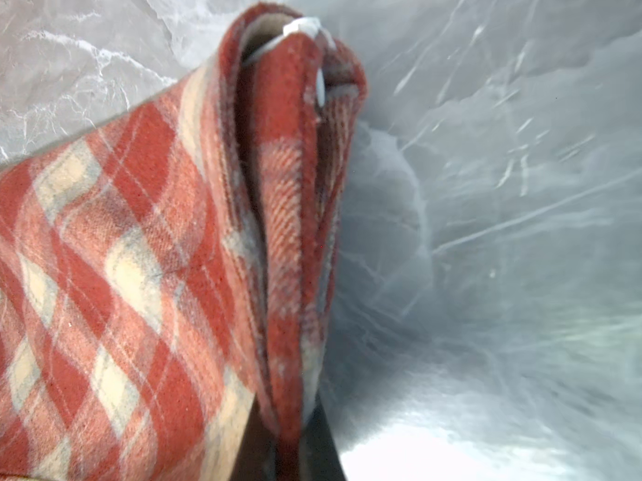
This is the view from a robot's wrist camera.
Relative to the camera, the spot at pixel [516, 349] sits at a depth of 11.9cm.
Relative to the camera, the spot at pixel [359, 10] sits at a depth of 13.2cm.
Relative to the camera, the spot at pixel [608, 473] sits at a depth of 11.3cm.
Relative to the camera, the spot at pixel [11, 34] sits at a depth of 25.3cm.
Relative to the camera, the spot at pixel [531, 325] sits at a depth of 11.7cm.
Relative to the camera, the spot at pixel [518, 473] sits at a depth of 12.2cm.
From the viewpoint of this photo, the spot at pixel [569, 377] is 11.5cm away.
